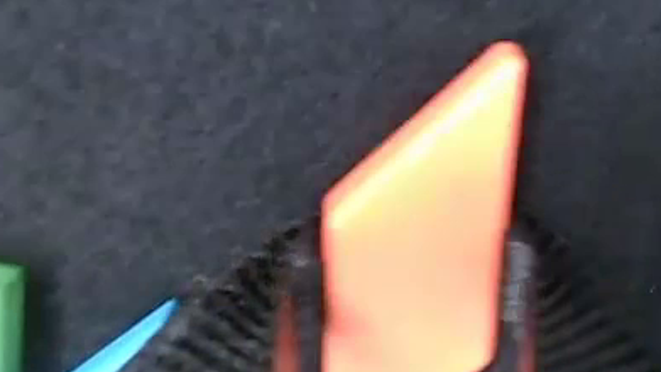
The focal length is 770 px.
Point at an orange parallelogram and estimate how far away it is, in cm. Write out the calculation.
Pixel: (420, 215)
Opposite edges: (323, 250), (501, 271)
Size in the image = √((501 - 323)² + (271 - 250)²) = 179 px
Physical size ≈ 2.8 cm
Depth = focal length · physical size / size in the image = 770 · 2.8 / 179 = 12.0 cm
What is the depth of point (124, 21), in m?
0.112
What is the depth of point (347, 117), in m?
0.117
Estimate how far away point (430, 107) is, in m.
0.114
